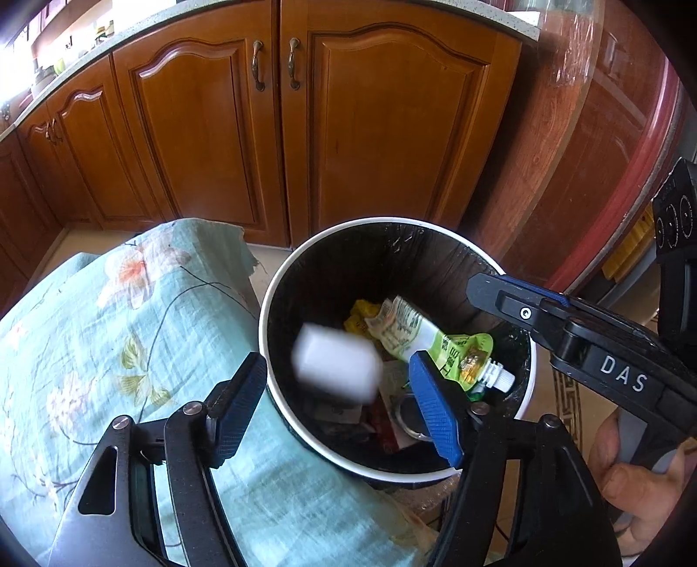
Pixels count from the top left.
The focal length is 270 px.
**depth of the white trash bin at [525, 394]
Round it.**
Roughly 0.14 m

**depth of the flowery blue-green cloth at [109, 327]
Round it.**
Roughly 0.17 m

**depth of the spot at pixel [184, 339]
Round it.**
Roughly 0.17 m

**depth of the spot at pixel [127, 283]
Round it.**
Roughly 0.20 m

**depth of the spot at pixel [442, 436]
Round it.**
Roughly 0.07 m

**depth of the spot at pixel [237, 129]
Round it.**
Roughly 0.50 m

